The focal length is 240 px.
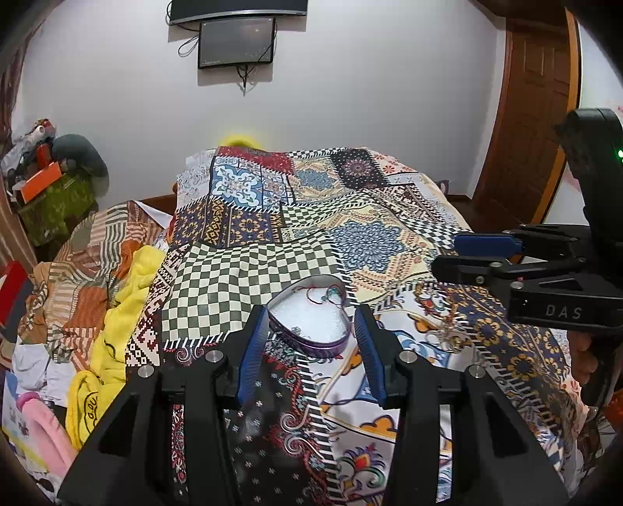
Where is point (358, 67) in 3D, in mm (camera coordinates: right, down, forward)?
(273, -1090, 1097)

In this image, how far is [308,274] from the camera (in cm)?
34.2

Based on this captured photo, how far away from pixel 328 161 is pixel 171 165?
1005 millimetres

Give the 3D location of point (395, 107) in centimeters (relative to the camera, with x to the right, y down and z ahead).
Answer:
(54.4, -94.8, 130.7)

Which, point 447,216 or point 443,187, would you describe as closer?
point 447,216

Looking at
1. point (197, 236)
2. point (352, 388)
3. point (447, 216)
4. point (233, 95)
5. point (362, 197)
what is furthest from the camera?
point (233, 95)

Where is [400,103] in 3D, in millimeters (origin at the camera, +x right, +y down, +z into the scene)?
(586, -980, 1292)

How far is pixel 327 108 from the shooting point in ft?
4.073

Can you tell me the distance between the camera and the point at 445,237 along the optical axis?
416 mm

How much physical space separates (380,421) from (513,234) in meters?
0.190

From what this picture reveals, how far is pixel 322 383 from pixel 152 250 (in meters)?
0.442

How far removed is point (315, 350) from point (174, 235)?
1.290 ft

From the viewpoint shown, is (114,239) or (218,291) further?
(114,239)

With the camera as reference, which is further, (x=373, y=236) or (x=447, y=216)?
(x=447, y=216)

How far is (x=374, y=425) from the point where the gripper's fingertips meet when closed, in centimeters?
13.0

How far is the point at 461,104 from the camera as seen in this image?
1340mm

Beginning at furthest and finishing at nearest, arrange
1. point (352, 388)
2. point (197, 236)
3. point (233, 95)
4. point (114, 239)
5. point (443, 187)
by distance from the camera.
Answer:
point (443, 187)
point (233, 95)
point (114, 239)
point (197, 236)
point (352, 388)

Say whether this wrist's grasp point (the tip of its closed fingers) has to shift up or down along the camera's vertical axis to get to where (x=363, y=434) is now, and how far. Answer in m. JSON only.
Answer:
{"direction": "down", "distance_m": 0.122}

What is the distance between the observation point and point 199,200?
0.487m

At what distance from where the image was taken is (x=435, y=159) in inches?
64.45

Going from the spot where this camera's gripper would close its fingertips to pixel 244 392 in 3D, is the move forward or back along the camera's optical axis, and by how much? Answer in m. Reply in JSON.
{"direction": "back", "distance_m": 0.059}

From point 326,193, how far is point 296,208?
13.1 cm

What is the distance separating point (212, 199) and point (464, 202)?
2277 millimetres

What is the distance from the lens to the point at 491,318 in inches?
9.18

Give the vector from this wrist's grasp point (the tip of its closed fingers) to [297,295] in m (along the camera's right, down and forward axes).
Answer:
(-0.018, 0.020, 0.165)

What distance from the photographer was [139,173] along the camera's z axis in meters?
1.134

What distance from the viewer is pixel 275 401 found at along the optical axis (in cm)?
19.6
